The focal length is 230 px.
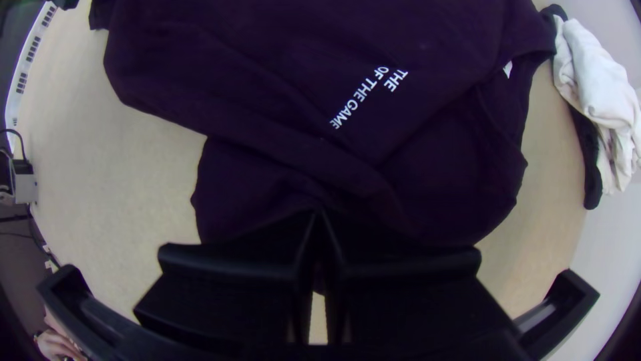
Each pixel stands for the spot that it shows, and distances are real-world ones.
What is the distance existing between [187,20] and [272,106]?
109mm

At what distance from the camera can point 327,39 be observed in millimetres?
140

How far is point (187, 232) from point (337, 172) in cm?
13.1

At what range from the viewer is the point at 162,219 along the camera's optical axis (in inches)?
6.03

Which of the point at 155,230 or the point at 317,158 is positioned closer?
the point at 317,158

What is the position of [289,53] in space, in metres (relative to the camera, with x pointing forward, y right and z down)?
(0.141, -0.021, -0.066)

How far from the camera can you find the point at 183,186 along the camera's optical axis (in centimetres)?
15.5

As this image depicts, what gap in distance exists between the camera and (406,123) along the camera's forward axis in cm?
13.2

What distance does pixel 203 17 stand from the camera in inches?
5.45

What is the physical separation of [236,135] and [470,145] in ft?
0.514

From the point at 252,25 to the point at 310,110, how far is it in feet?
0.256

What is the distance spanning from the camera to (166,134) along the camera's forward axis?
0.512 feet

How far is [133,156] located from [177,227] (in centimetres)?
7.6

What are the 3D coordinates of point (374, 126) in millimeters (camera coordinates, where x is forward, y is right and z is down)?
(134, 32, -16)

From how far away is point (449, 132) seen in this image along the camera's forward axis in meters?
0.137

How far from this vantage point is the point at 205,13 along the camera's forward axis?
0.138 m

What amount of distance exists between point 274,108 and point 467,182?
14.1cm

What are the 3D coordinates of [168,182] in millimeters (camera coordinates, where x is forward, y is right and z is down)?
(155, -123, 23)

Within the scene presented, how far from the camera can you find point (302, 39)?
14.1 centimetres
